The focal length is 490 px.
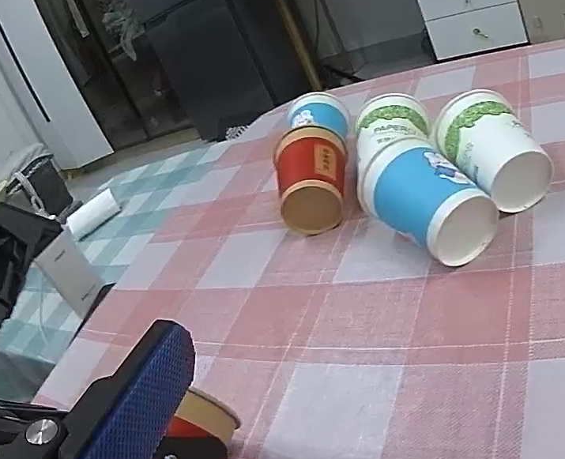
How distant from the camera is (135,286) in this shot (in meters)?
0.512

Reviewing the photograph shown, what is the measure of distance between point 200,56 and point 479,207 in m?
1.953

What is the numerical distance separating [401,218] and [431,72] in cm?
38.3

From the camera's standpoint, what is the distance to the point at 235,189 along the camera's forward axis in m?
0.589

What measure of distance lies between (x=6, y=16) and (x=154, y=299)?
2.918 m

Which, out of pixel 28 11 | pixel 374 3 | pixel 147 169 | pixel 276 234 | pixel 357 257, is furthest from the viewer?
pixel 28 11

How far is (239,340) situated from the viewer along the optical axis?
14.28 inches

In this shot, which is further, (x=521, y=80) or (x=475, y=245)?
(x=521, y=80)

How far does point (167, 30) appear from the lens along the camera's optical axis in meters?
2.010

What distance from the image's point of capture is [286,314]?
1.184 ft

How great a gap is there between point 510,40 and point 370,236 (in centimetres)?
144.8

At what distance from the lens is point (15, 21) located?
2.478m

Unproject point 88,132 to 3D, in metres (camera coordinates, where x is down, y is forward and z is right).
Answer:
(-0.565, 2.814, -1.222)

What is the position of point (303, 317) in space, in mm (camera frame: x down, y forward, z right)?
(63, 350, 14)

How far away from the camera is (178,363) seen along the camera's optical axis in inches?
4.37

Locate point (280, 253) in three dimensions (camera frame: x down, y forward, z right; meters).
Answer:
(0.021, 0.429, -0.002)

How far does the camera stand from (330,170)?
0.416m

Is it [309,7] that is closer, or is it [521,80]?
[521,80]

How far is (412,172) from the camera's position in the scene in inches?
12.52

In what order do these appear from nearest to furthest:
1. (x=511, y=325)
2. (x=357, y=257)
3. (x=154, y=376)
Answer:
(x=154, y=376) → (x=511, y=325) → (x=357, y=257)

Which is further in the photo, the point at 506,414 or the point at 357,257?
the point at 357,257

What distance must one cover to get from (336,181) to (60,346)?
52.7 cm

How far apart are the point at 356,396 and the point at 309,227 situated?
18.1 centimetres
